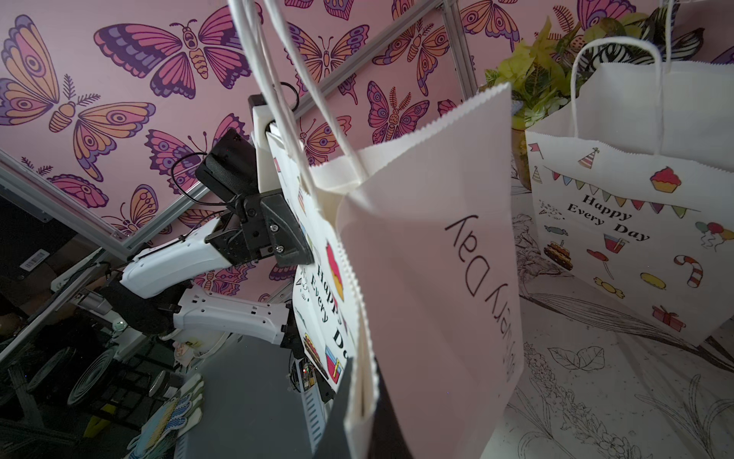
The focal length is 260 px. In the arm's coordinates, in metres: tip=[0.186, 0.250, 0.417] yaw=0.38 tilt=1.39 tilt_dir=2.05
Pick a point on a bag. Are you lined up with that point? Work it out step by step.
Bag: pixel (635, 215)
Going straight down, the gripper lands: below the image
Error right in the image ≈ 0.225 m
Error up in the image ≈ 0.186 m
Image right, in the arm's axes = (cos(yaw), sin(yaw)) = (cos(0.38), sin(0.38)) = (0.929, 0.371)
Image up, in the arm's axes = (-sin(yaw), cos(yaw)) = (-0.371, 0.929)
Move = error right × image right + error up × image up = 0.225 × (0.929, 0.371) + 0.186 × (-0.371, 0.929) = (0.140, 0.256) m
New position = tip + move = (0.186, 0.250) + (0.140, 0.256) = (0.326, 0.506) m
Distance to move = √(0.140² + 0.256²) = 0.292 m
Lined up (within 0.02 m)? 0.292 ≥ 0.02, so no
